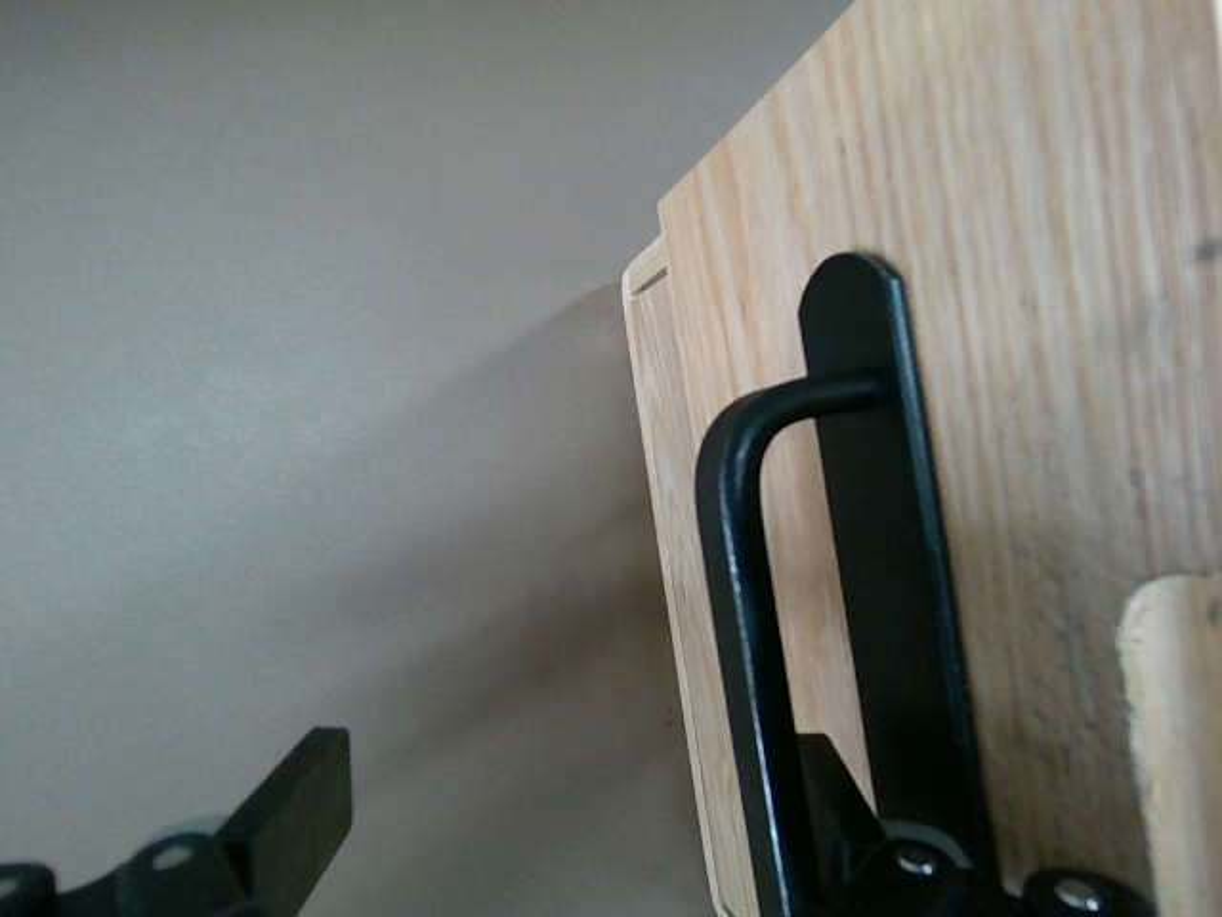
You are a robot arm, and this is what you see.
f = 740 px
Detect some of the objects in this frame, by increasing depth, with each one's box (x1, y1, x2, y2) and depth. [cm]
- wooden cabinet: [624, 0, 1222, 917]; 11.1 cm
- black metal door handle: [697, 254, 995, 917]; 14.0 cm

